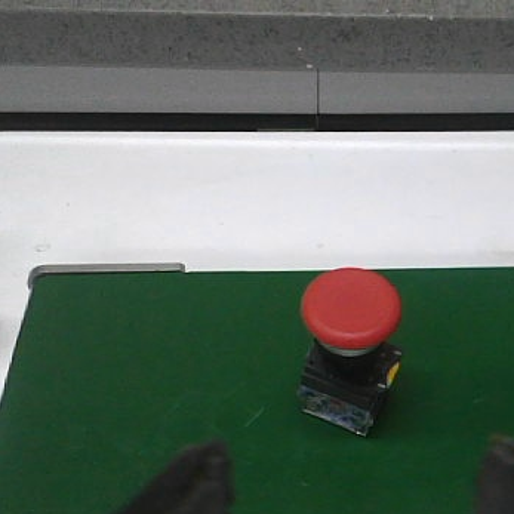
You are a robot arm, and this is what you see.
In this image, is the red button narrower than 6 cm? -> yes
